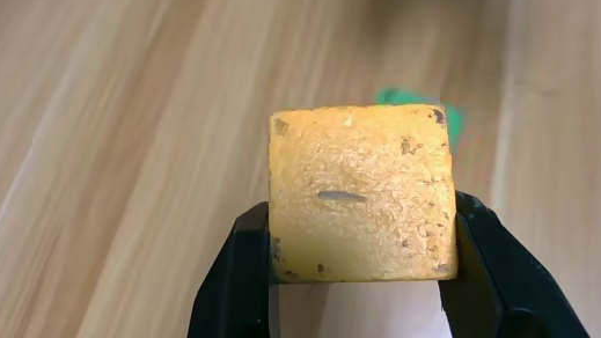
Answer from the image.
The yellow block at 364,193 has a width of 44 millimetres.
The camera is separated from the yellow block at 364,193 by 108 millimetres.
